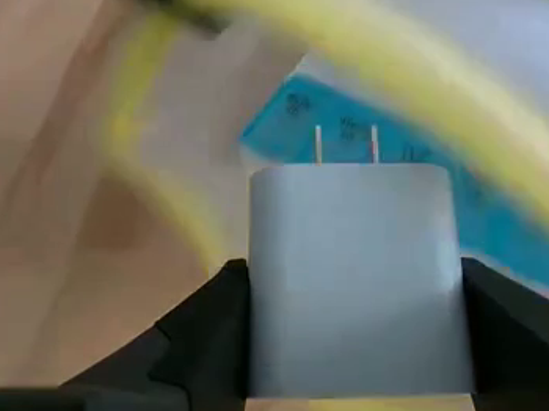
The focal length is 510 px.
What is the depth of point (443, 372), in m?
0.081
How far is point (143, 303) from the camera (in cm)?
21.1
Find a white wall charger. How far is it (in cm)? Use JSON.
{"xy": [353, 300], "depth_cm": 8.3}
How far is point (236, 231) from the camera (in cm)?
22.8
